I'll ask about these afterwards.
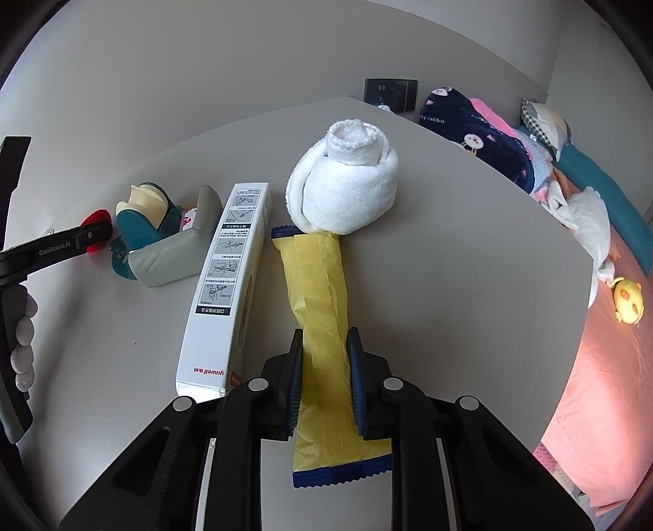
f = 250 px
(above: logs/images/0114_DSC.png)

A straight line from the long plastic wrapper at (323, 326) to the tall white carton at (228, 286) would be 5.1 cm long.
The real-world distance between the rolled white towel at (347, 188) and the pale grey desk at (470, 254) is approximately 11.3 cm.
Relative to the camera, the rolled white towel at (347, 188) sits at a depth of 12.5 cm.
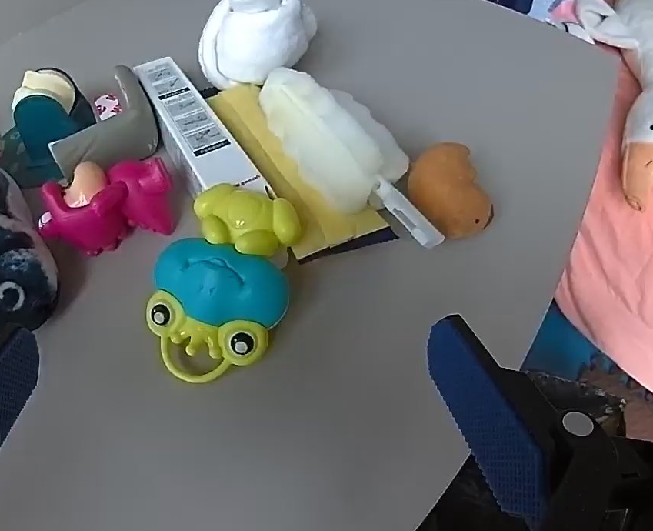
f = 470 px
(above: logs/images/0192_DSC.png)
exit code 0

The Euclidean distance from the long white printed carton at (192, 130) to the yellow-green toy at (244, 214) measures 7.3 cm.
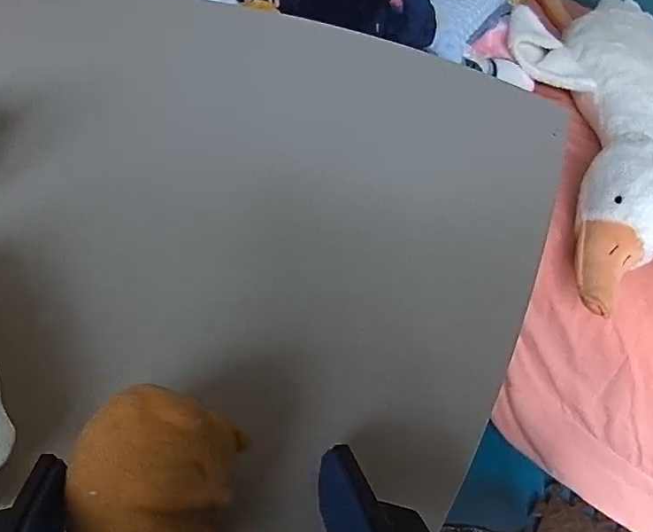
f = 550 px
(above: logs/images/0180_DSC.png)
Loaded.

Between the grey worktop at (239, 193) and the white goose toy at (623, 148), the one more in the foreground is the grey worktop.
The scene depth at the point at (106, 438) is 9.2 cm.
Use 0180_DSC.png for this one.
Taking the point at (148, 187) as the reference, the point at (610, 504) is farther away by 61.3 cm.
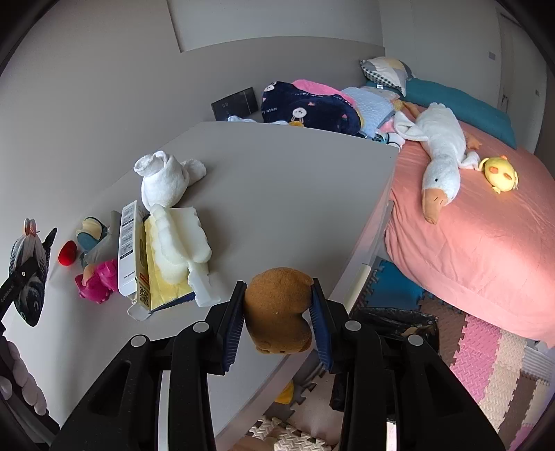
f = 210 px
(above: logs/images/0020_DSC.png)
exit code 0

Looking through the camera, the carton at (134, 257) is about 17.3 cm away.
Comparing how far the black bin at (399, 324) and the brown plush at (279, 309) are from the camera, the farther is the black bin.
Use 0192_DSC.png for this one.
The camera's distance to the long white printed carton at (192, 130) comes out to 22.6 cm.
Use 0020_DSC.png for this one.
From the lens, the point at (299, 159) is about 27.8 cm away.
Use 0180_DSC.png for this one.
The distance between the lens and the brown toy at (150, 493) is 8.9 cm.
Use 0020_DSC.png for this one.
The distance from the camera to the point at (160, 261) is 15.8 cm.
